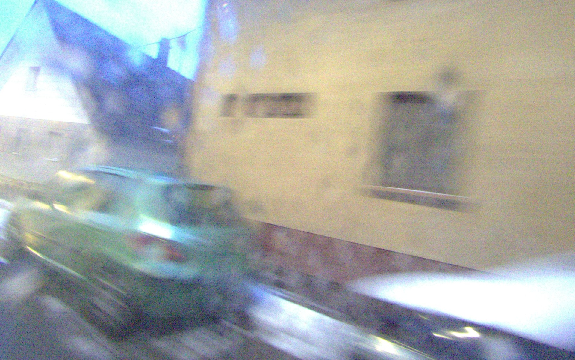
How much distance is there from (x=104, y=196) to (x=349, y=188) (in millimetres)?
3470

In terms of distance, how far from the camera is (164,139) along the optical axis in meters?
12.4

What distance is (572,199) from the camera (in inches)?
140

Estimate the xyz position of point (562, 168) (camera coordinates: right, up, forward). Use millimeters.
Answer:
(3371, 237, 3640)

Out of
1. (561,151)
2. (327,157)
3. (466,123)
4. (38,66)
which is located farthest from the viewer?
(38,66)

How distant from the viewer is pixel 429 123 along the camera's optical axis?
4537mm

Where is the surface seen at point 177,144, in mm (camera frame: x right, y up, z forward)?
(-4893, 1844, 12947)

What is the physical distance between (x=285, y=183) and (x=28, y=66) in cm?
1238

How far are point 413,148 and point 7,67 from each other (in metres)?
15.6

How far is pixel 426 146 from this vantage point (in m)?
4.53

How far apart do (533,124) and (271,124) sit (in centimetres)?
392

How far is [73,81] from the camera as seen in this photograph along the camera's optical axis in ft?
33.3

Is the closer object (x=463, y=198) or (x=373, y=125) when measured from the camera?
(x=463, y=198)

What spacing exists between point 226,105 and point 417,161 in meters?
3.94

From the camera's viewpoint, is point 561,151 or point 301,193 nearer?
point 561,151

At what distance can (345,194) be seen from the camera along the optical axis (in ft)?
15.9

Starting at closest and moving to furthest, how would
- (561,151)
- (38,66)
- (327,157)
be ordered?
(561,151) → (327,157) → (38,66)

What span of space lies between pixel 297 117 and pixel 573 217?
4079 mm

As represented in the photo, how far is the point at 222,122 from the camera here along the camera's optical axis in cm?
617

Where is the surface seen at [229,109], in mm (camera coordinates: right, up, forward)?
(-1251, 1594, 6275)

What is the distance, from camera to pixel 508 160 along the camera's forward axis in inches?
153

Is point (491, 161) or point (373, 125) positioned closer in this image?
point (491, 161)

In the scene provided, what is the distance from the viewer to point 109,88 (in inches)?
448
